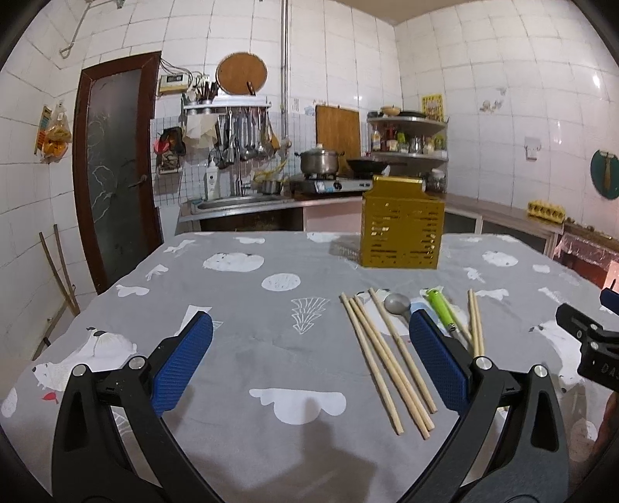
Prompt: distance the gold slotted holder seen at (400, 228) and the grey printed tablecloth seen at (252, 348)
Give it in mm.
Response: 316 mm

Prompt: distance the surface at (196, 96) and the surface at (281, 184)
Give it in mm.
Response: 853 mm

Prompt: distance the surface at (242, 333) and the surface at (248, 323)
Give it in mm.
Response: 20 mm

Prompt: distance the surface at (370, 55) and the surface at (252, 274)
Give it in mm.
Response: 2454 mm

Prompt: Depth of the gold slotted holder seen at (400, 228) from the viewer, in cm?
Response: 40.6 cm

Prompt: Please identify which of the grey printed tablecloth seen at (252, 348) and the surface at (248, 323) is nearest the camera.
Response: the grey printed tablecloth seen at (252, 348)

